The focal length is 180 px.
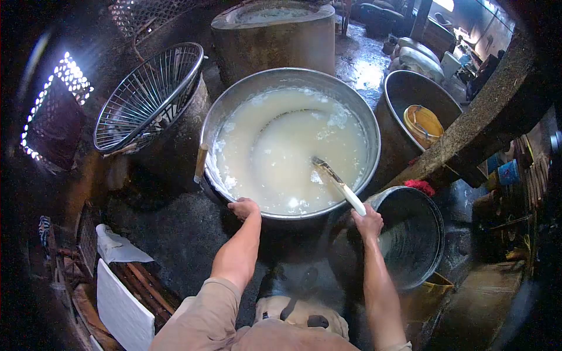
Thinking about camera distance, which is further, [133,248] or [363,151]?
[133,248]

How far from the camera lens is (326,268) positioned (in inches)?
45.28

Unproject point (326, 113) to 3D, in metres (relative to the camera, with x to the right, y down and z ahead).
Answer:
(0.204, -0.337, 0.898)

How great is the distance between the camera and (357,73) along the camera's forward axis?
1.95 metres

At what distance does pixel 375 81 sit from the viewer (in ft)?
6.17

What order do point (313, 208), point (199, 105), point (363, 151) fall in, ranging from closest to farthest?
point (313, 208)
point (363, 151)
point (199, 105)

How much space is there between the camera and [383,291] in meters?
0.31

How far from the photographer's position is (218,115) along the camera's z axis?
830mm

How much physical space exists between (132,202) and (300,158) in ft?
4.15

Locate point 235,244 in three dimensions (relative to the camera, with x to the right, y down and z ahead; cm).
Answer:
(-11.1, 14.4, 35.8)

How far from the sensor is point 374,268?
1.239 feet

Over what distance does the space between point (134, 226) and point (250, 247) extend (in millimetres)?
1313

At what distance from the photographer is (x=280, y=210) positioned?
28.92 inches

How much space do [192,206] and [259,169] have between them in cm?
86.2

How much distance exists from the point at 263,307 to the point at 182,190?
111.5 centimetres

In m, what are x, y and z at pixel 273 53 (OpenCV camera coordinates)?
(-0.102, -0.939, 1.131)

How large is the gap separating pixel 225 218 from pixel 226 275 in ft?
4.03

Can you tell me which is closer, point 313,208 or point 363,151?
point 313,208

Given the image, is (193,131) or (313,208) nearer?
(313,208)

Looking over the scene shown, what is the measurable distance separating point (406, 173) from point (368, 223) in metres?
0.52

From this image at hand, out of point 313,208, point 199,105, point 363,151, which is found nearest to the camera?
point 313,208

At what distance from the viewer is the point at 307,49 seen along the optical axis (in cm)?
129.6

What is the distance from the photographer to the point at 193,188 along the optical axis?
4.317 ft
